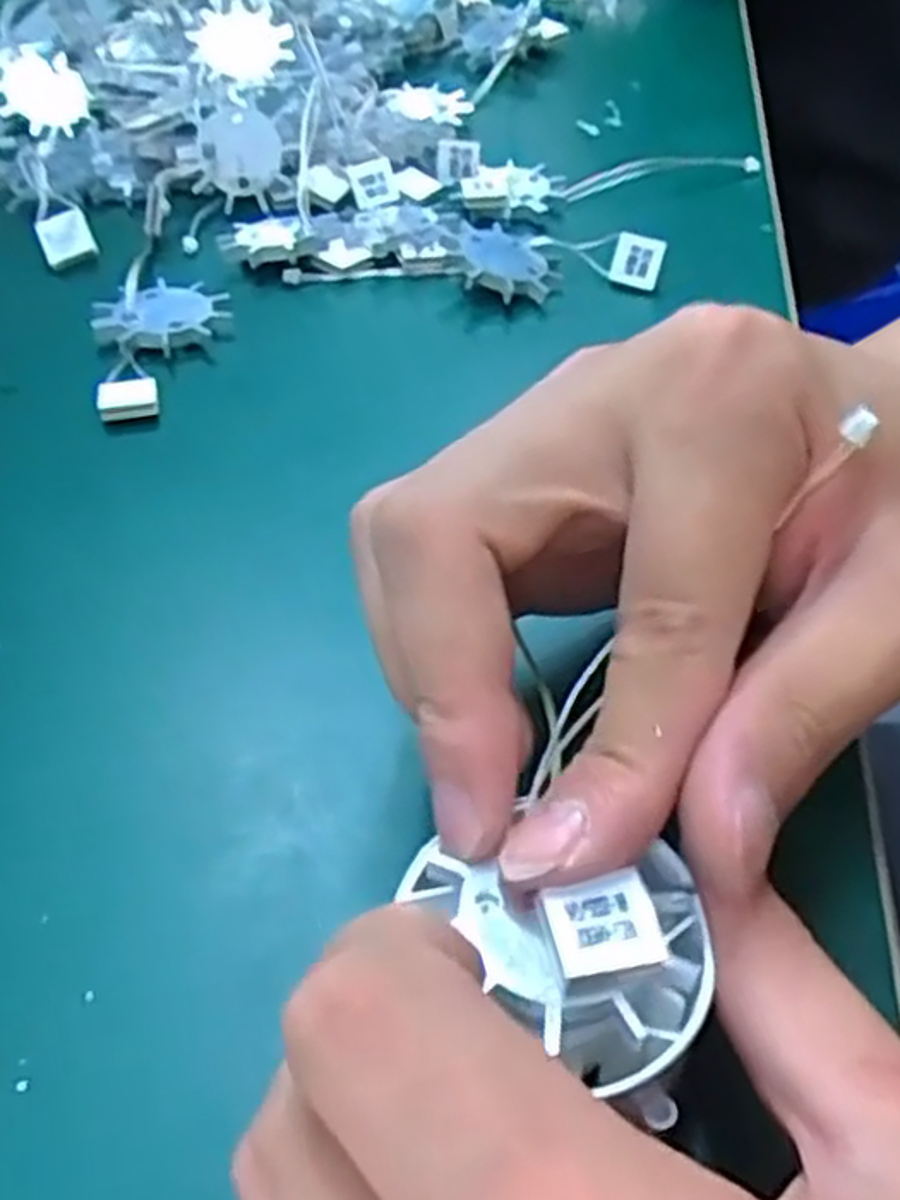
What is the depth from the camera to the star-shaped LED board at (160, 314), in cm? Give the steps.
Opposite edges: (91, 315), (229, 322)
Real size across the view ≈ 4.2 cm
Size in pixels = √((229 − 91)² + (322 − 315)²) = 138 px
Focal length ≈ 1110 px
Distance = focal length × real size ÷ size in pixels = 1110 × 4.2 ÷ 138 = 33.8 cm
